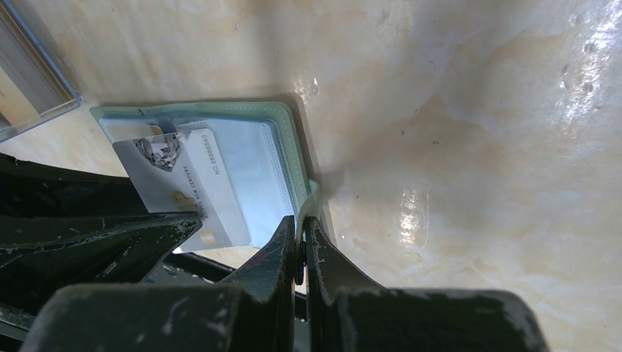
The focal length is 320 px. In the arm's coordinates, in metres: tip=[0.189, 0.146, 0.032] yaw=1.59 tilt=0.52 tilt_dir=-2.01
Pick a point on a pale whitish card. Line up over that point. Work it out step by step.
Pale whitish card: at (174, 166)
Where the gripper would land: (318, 200)
Error right in the image ≈ -0.079 m
Error up in the image ≈ 0.007 m
Image right, in the arm's axes = (cos(yaw), sin(yaw)) = (cos(1.59), sin(1.59)) = (-0.019, 1.000)
Image up, in the arm's axes = (-sin(yaw), cos(yaw)) = (-1.000, -0.019)
Move = error right × image right + error up × image up = -0.079 × (-0.019, 1.000) + 0.007 × (-1.000, -0.019) = (-0.005, -0.079) m
New position = tip + move = (0.189, 0.146) + (-0.005, -0.079) = (0.184, 0.067) m
Distance to move = √((-0.005)² + (-0.079)²) = 0.079 m
Lined up to begin with (within 0.02 m)? 0.079 ≥ 0.02, so no
